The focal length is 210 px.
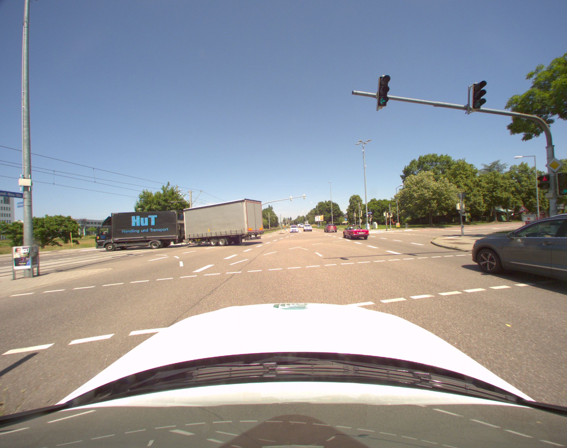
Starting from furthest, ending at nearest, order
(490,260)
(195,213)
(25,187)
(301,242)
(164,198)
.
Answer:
(164,198) > (195,213) > (301,242) > (25,187) > (490,260)

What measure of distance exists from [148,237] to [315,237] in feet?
56.6

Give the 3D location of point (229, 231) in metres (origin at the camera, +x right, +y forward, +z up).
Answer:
(-4.60, 18.28, -0.59)

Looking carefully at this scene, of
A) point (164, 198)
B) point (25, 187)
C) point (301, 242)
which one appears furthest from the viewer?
point (164, 198)

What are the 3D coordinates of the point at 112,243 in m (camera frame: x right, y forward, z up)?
(-17.18, 21.76, -1.99)

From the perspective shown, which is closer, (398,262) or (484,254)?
(484,254)

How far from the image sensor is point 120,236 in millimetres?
21082

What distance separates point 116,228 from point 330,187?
44.7 meters

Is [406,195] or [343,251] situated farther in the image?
[406,195]

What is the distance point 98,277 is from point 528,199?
77.9 meters

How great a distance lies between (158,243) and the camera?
21.6 meters

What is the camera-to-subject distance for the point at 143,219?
2124 centimetres

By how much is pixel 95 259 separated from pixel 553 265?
22206 millimetres

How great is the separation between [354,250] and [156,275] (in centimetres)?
937

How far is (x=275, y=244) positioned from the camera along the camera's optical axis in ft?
58.1

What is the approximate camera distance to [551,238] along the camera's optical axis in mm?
4500

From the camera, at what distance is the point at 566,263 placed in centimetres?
415

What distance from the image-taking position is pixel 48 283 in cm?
715

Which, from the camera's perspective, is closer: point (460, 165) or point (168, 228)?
point (168, 228)

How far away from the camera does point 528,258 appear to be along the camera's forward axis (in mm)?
4900

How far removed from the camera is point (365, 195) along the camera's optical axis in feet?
110

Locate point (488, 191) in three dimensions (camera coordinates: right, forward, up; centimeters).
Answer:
(4801, 4881, 759)

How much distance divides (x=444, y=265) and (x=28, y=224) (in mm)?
15665
